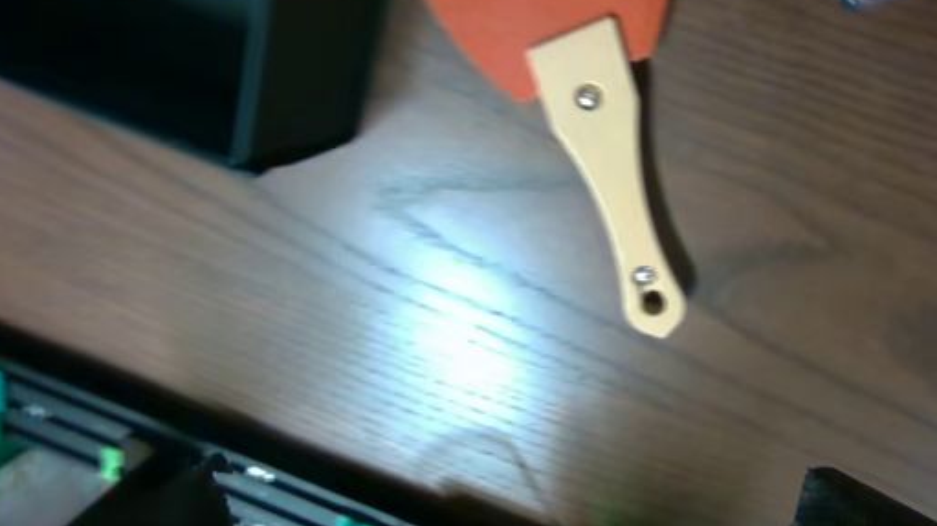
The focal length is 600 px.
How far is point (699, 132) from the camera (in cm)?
23.7
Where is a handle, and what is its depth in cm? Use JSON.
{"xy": [578, 63], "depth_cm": 22.1}
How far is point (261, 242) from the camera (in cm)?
29.6
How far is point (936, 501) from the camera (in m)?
0.28
